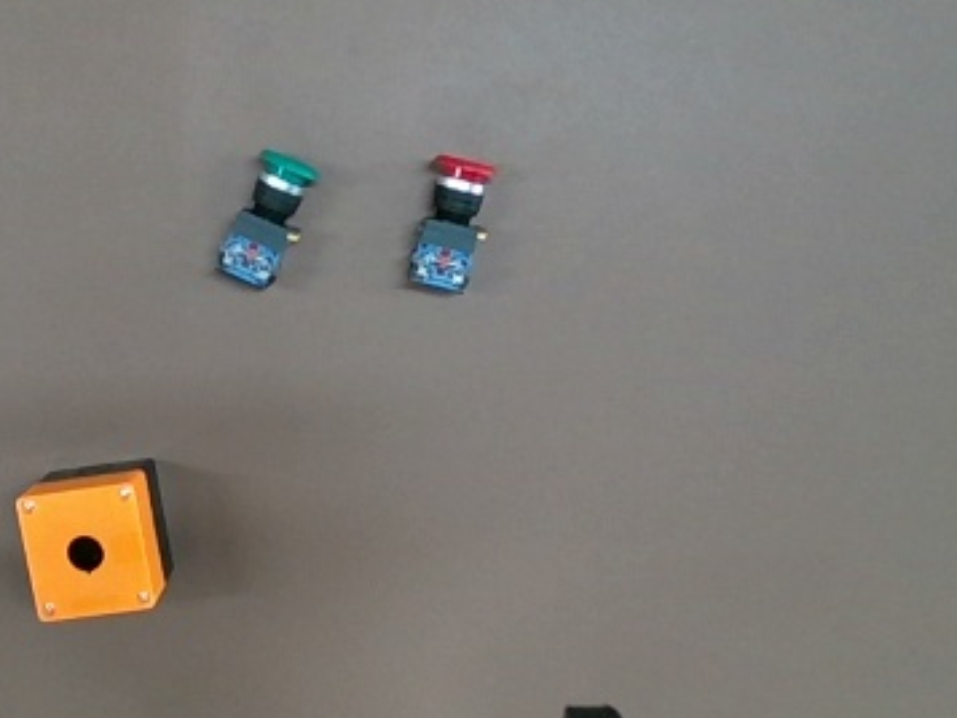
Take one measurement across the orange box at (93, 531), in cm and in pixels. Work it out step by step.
Real size: about 8.5 cm
Edges: (83, 470), (106, 610)
Apparent size = sqrt((106 - 83)^2 + (610 - 470)^2) = 142 px
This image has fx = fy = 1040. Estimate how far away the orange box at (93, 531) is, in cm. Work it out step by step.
Distance from the camera = focal length * real size / apparent size = 1040 * 8.5 / 142 = 62.3 cm
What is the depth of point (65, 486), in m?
0.631
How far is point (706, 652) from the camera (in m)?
0.674
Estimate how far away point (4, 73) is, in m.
0.639
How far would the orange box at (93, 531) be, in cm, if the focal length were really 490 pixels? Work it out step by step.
Distance from the camera = focal length * real size / apparent size = 490 * 8.5 / 142 = 29.3 cm
